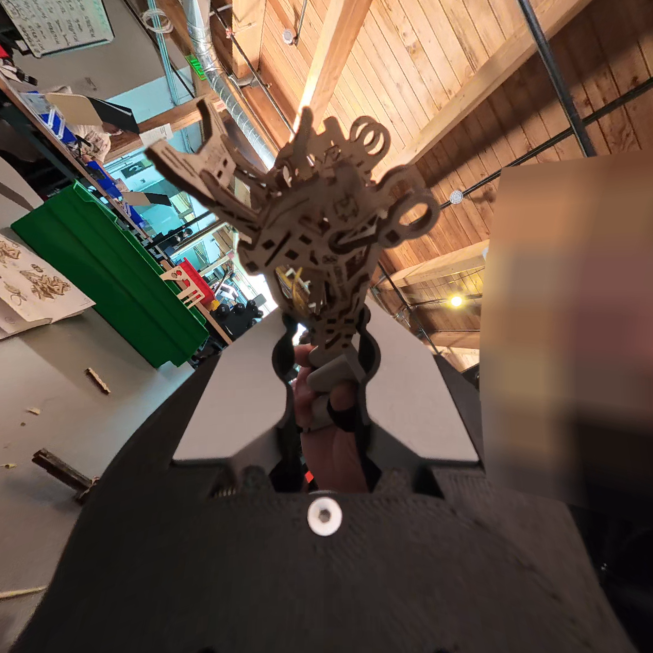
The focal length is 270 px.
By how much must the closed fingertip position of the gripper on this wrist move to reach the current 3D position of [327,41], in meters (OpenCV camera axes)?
(0.008, -2.597, 2.361)

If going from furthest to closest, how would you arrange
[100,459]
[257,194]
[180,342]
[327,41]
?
[327,41] → [180,342] → [100,459] → [257,194]

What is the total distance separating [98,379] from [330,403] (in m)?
0.248

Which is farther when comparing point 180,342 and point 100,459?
point 180,342

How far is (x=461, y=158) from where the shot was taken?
2.637 m

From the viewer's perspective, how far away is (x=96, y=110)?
1.981 m

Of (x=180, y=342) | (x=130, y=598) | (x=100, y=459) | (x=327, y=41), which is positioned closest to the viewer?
(x=130, y=598)

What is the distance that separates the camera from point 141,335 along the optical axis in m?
0.439

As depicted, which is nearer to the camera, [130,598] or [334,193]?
[130,598]

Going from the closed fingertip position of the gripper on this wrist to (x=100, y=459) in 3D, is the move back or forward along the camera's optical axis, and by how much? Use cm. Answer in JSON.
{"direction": "forward", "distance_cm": 5.8}

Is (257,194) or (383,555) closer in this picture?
(383,555)

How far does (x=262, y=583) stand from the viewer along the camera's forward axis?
42 millimetres

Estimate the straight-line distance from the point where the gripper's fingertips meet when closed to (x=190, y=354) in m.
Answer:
0.397

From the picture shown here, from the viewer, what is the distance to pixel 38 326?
0.857 ft

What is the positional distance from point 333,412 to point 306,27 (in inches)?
172.46

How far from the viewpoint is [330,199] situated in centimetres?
8.0

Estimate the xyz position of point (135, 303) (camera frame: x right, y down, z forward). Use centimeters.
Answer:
(-29.8, -3.6, 42.8)

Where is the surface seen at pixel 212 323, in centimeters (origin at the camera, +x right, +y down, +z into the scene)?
(-70.5, -1.6, 169.9)

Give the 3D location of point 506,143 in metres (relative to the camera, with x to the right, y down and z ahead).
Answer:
(1.494, -1.525, 2.277)

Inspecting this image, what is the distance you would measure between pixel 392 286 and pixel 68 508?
12.886 feet

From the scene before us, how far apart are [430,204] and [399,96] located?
351.9 centimetres

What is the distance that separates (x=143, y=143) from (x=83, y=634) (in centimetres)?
514.0

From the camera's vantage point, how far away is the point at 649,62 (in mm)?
1529

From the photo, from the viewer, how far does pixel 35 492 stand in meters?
0.152

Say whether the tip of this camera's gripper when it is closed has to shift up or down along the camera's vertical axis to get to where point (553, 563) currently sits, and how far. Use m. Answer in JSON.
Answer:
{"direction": "down", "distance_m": 0.056}

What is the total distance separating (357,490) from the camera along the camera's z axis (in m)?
0.221

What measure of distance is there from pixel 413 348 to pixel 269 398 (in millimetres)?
52
